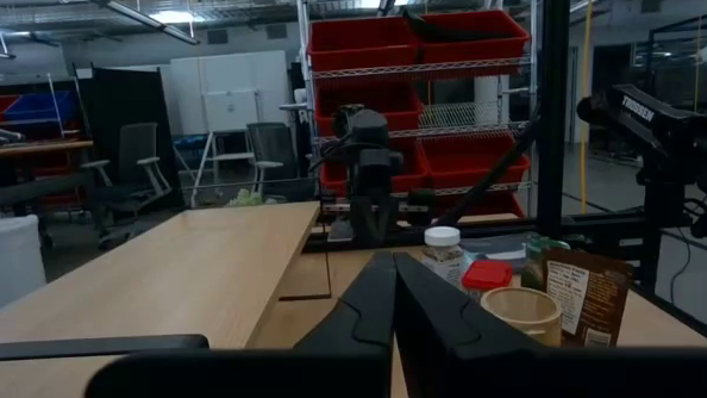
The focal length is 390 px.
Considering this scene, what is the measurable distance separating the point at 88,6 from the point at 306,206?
5576 millimetres

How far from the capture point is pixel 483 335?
0.061 metres

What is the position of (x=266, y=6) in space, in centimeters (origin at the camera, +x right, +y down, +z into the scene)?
(-103.5, -228.0, 460.6)

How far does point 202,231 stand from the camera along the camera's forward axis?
441 millimetres

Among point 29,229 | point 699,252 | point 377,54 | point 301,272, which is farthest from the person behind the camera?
point 699,252

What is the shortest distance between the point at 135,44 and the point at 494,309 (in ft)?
18.451

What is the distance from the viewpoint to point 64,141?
3658 millimetres

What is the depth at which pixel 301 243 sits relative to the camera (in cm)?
38.2

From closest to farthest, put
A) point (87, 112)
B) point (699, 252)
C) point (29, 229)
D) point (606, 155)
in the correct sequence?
point (29, 229)
point (699, 252)
point (87, 112)
point (606, 155)

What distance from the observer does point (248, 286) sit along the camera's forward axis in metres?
0.281

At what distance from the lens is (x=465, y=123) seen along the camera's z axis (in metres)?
2.169

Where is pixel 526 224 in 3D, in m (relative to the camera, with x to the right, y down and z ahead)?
(0.367, 0.055, 0.806)

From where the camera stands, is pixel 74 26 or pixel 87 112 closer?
pixel 87 112

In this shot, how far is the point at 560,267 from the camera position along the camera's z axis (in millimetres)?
369

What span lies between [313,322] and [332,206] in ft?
0.597

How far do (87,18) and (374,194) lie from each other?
18.202 feet

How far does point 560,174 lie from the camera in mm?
709

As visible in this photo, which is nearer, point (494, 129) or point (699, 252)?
point (494, 129)

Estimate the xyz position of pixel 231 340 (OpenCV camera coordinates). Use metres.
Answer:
(-0.067, 0.078, 0.212)

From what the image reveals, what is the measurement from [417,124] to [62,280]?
195.2cm

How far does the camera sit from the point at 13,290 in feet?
7.534

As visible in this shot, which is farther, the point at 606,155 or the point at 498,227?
the point at 606,155

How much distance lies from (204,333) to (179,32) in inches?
206.87
